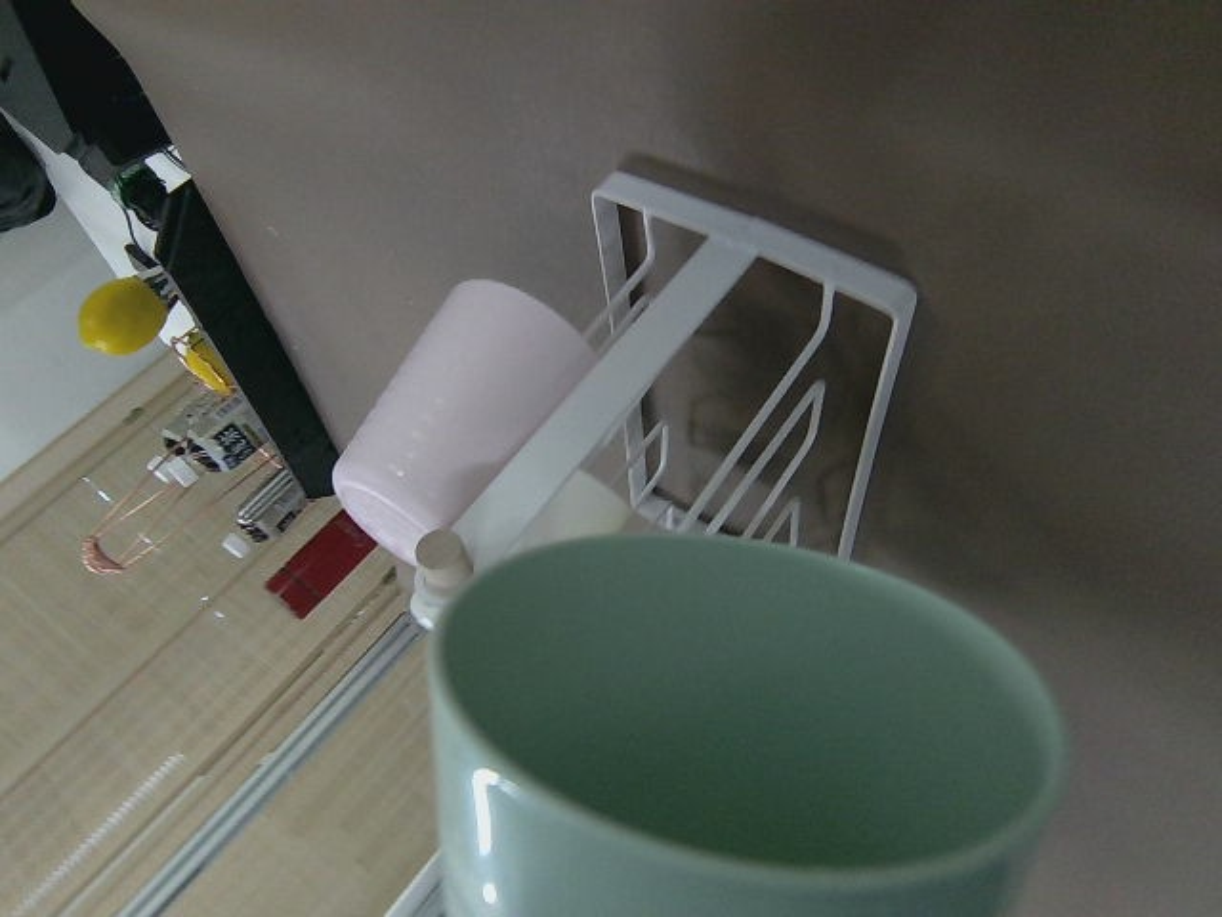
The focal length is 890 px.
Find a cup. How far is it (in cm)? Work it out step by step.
Position in the image: (493, 362)
Endpoints: (355, 519), (542, 305)
Apparent span = √((542 − 355)² + (519 − 305)²) = 284 px
True span ≈ 10.7 cm
Depth = focal length × true span / apparent span = 890 × 10.7 / 284 = 33.5 cm
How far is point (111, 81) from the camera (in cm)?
59.4
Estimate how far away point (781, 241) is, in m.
0.316
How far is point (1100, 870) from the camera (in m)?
0.536
